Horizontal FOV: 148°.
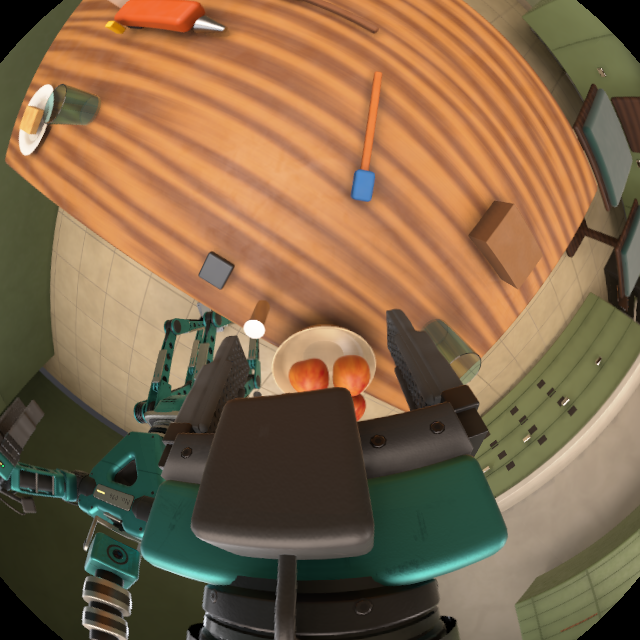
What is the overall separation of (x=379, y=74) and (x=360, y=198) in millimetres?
208

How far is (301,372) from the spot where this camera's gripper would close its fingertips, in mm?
206

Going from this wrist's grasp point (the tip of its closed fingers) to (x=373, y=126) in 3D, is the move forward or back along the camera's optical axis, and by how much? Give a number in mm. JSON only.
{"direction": "forward", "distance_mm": 109}

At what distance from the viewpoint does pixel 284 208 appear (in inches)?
13.14

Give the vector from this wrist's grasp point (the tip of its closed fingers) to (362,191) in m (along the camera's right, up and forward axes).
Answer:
(0.062, 0.189, 0.145)

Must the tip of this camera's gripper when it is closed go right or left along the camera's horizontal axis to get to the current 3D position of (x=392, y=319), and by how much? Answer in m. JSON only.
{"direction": "right", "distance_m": 0.046}

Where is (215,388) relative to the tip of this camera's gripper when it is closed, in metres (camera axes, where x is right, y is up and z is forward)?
(-0.047, -0.020, -0.048)

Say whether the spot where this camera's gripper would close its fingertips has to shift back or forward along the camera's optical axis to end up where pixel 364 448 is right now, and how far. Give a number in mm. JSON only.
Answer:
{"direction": "back", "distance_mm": 97}

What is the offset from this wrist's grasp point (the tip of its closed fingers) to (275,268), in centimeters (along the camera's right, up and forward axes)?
(-6.6, 9.4, 22.0)

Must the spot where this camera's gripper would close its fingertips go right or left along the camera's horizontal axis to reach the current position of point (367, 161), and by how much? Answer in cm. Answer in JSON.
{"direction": "right", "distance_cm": 7.1}

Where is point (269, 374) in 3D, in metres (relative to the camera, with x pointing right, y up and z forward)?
(-0.339, -0.365, 1.607)

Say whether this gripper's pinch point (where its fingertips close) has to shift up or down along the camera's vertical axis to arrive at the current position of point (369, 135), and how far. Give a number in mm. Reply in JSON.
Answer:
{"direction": "up", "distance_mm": 272}

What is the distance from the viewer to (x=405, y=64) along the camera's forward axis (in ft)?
0.711

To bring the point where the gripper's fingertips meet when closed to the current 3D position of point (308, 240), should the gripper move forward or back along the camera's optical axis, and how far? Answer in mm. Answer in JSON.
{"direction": "forward", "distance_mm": 201}

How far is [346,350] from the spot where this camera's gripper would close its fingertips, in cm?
29.4

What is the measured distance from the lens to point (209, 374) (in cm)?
11.8

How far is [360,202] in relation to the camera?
333 mm

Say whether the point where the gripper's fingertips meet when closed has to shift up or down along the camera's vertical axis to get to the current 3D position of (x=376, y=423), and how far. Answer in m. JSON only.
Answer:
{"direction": "down", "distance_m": 0.017}
